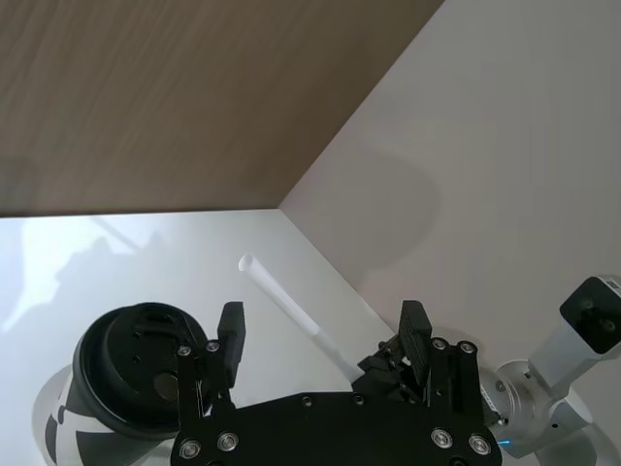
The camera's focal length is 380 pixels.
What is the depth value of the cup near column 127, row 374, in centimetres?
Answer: about 21.1 cm
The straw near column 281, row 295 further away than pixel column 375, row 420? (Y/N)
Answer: Y
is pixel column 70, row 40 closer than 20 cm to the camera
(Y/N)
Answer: N
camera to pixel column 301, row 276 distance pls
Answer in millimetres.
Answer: about 694 mm
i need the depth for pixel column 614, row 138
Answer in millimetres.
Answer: about 555 mm
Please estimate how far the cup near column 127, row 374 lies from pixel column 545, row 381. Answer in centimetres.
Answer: about 31.0 cm
